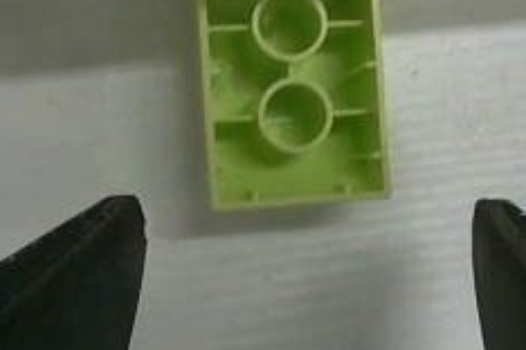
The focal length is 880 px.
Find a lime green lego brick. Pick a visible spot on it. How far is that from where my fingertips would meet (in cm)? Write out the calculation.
Where the fingertips would meet: at (319, 218), depth ≈ 14.9 cm
Lime green lego brick: at (291, 41), depth ≈ 15.8 cm
Forward = object depth - fingertip depth = 15.8 - 14.9 = 0.9 cm
Right of the fingertips ≈ -0.5 cm
Down from the fingertips ≈ -3.1 cm
Total distance = √(forward² + right² + down²) = √(0.9² + (-0.5)² + (-3.1)²) = 3.3 cm
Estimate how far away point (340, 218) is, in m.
0.18
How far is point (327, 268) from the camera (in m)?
0.17
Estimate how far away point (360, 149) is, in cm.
15.7
